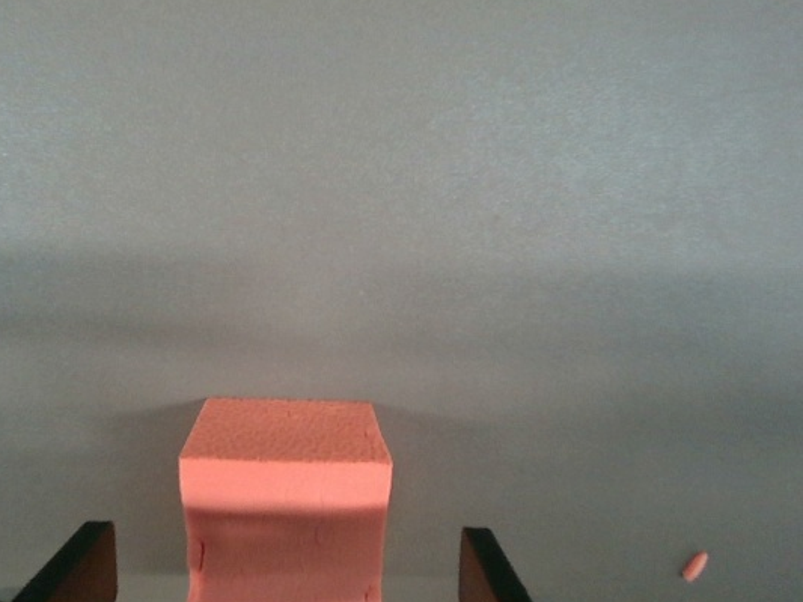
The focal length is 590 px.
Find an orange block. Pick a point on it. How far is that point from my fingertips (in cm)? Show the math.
Where the fingertips would meet: at (288, 559), depth ≈ 16.4 cm
Orange block: at (283, 485), depth ≈ 15.7 cm
Ahead = object depth − fingertip depth = 15.7 − 16.4 = -0.7 cm
Right of the fingertips ≈ -0.1 cm
Down from the fingertips ≈ -2.3 cm
Distance = √(ahead² + right² + down²) = √((-0.7)² + (-0.1)² + (-2.3)²) = 2.4 cm
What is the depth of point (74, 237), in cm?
19.7
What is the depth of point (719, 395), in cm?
22.0
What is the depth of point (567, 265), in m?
0.21
